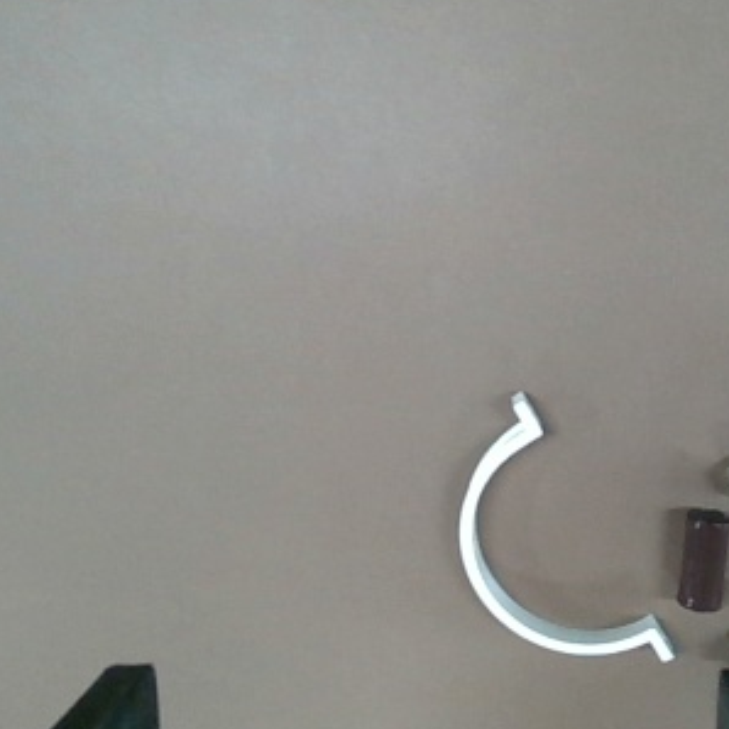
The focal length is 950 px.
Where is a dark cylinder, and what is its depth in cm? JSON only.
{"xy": [710, 527], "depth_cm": 60.1}
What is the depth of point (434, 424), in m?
0.63
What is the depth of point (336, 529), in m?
0.64
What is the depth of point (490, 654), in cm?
65.0
